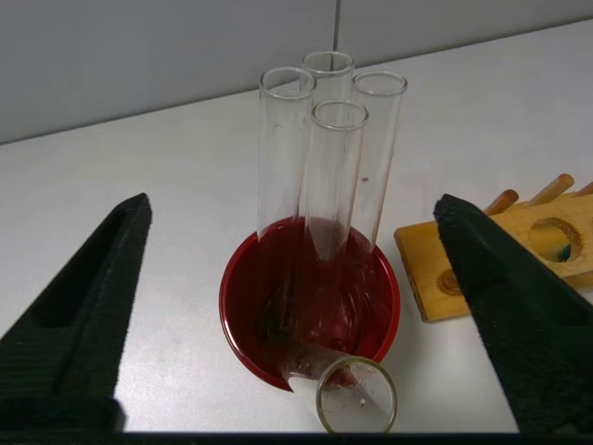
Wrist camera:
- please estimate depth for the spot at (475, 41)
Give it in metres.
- The depth is 0.362 metres.
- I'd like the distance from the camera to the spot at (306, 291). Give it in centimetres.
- Approximately 20.4 centimetres.
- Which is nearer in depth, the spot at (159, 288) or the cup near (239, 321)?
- The cup near (239, 321) is closest.
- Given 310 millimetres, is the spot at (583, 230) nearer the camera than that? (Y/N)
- Y
